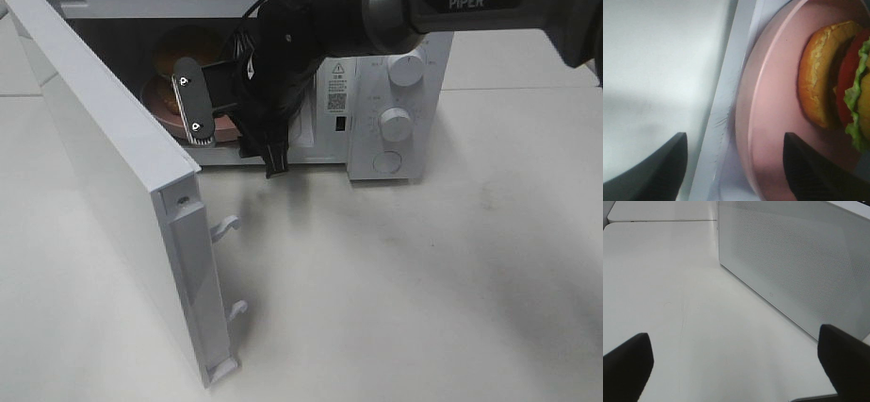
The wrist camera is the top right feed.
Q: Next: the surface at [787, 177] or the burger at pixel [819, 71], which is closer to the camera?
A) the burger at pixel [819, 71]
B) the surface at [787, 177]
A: B) the surface at [787, 177]
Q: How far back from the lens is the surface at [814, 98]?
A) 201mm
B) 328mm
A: A) 201mm
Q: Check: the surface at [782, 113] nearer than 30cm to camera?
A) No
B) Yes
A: B) Yes
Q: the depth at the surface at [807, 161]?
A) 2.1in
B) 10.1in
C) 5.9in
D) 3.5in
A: D) 3.5in
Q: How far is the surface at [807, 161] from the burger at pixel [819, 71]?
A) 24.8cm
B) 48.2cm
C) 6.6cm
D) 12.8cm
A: D) 12.8cm
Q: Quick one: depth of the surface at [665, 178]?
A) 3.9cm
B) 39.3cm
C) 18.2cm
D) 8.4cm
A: D) 8.4cm
